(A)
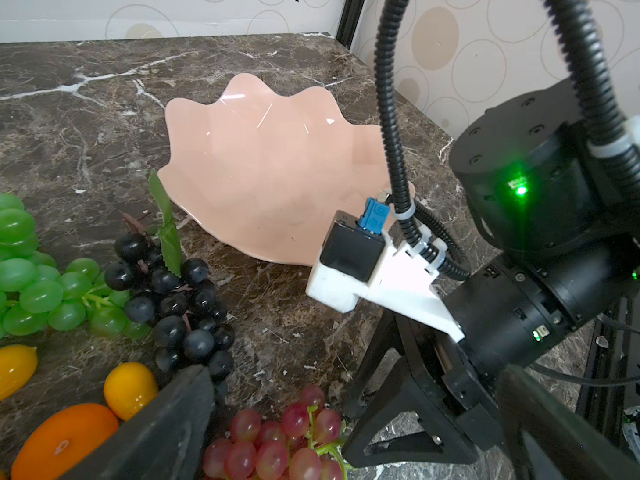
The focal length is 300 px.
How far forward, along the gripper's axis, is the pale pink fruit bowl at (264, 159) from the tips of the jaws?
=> around 28.5 centimetres
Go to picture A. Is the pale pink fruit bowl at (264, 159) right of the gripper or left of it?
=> left
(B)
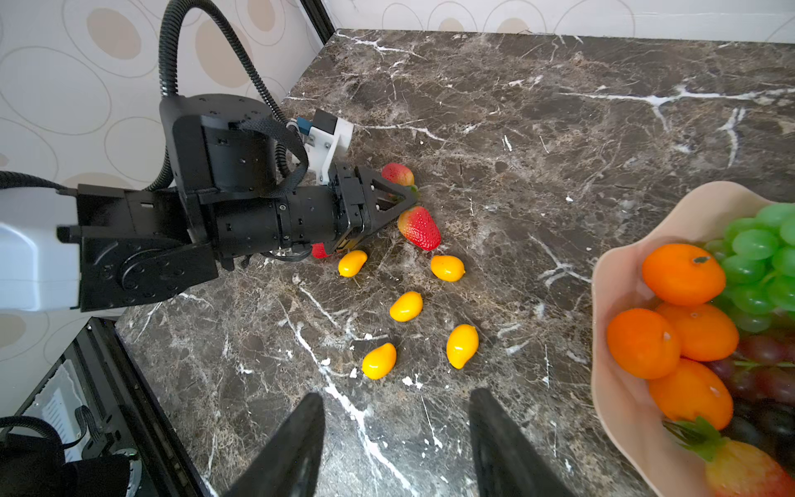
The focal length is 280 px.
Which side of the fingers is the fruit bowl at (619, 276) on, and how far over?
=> right 17.5 centimetres
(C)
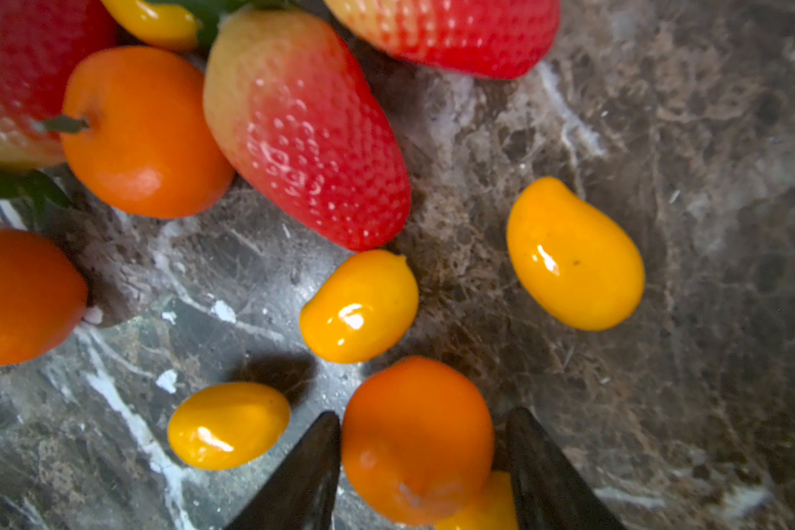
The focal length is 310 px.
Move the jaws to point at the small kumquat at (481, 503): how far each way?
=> right 1.7 centimetres / down 1.3 centimetres
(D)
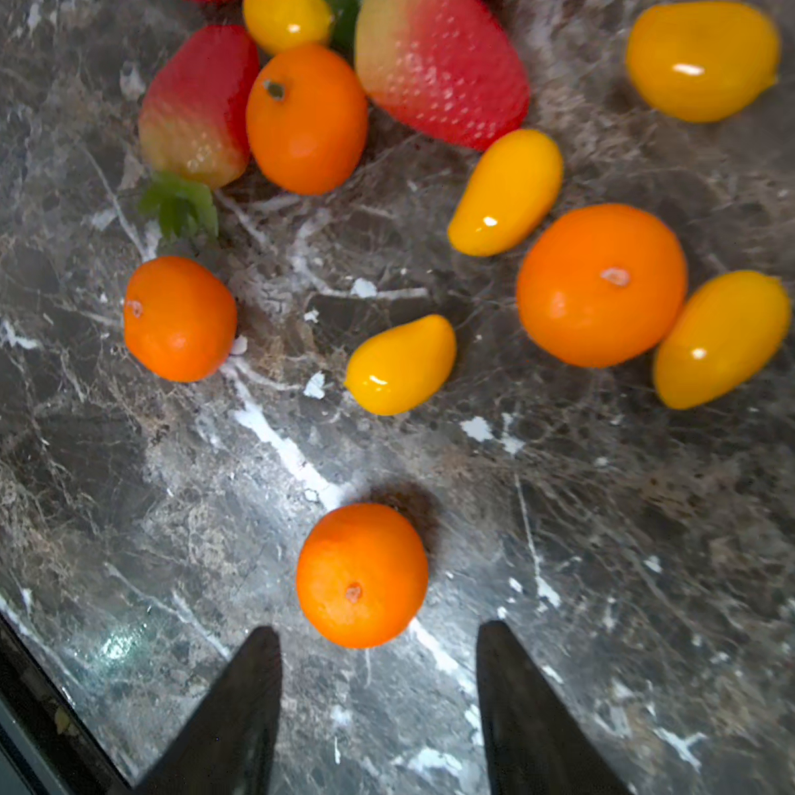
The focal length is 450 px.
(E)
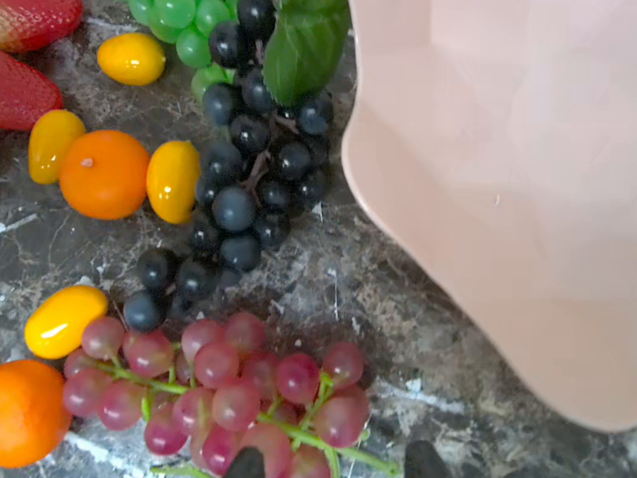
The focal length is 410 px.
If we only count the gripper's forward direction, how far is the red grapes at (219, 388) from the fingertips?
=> around 5.8 centimetres
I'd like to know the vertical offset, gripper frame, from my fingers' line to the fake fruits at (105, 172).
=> up 2.2 centimetres
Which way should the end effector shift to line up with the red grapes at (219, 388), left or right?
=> left
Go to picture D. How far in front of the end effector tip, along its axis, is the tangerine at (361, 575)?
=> around 3.8 centimetres
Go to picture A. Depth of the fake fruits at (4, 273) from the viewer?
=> around 17.4 centimetres
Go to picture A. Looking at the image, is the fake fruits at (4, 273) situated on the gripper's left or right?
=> left
